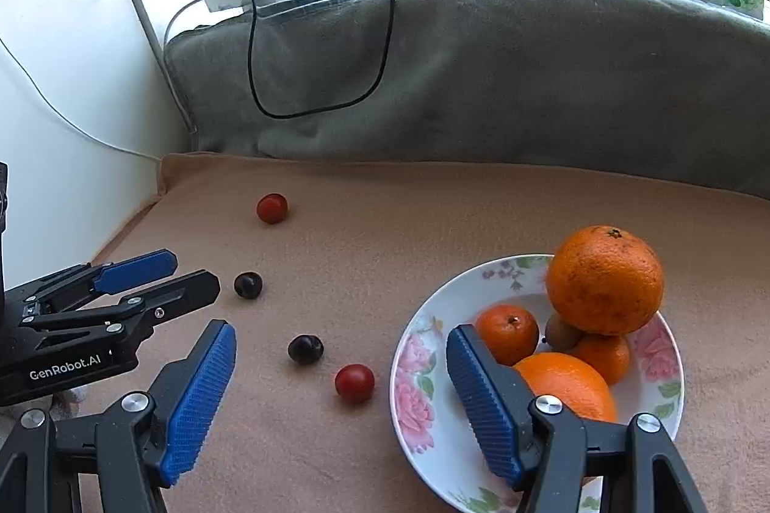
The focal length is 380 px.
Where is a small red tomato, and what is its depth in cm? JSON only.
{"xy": [354, 381], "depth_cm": 21.9}
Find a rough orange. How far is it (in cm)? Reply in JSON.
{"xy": [506, 329], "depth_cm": 19.6}
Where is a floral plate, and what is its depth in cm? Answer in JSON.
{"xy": [432, 426], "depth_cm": 18.0}
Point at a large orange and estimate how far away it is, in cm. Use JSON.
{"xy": [604, 279], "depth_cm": 14.9}
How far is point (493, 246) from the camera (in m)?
0.291
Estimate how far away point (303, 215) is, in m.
0.390
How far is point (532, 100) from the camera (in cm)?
27.8
